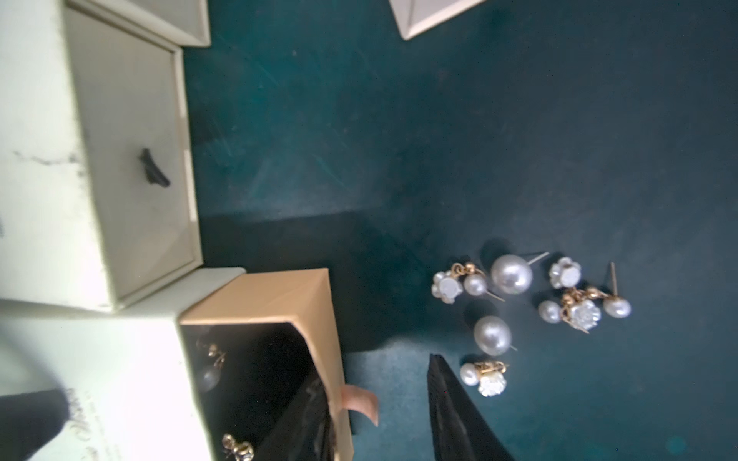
> Is the arm lined up on the pearl-drop earring near (493, 335), give or take 3 cm?
[A] Yes [B] No
[B] No
> What's the distance from the claw tips to the drawer near (124, 68)?
[A] 6.8 cm [B] 12.2 cm [C] 21.9 cm
[B] 12.2 cm
> What is the distance that the fingertips are from the pearl earring near (511, 271)?
[A] 6.2 cm [B] 11.3 cm
[A] 6.2 cm
